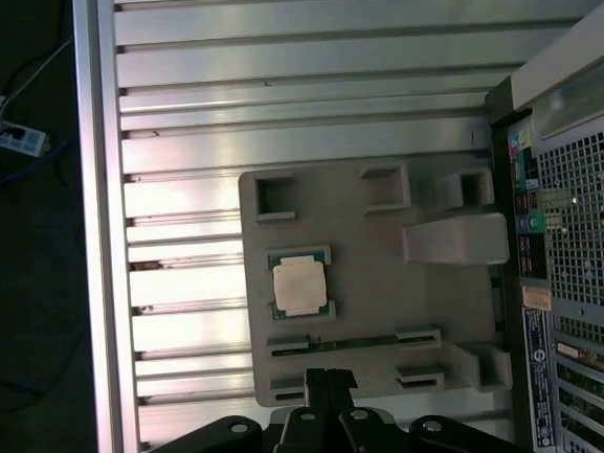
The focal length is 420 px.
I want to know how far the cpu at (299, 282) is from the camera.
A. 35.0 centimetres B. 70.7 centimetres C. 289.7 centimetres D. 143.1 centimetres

A

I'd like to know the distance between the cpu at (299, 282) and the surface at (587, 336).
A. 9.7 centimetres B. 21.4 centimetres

B

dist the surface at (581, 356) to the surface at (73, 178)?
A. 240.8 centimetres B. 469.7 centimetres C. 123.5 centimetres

C

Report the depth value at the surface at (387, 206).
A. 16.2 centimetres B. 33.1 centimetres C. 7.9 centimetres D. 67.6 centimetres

B

